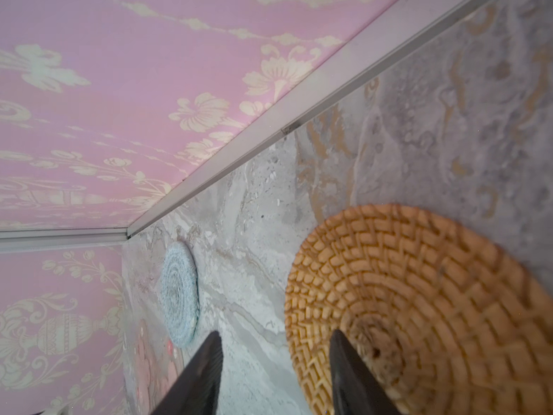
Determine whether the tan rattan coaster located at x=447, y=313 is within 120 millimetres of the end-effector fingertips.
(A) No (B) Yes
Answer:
B
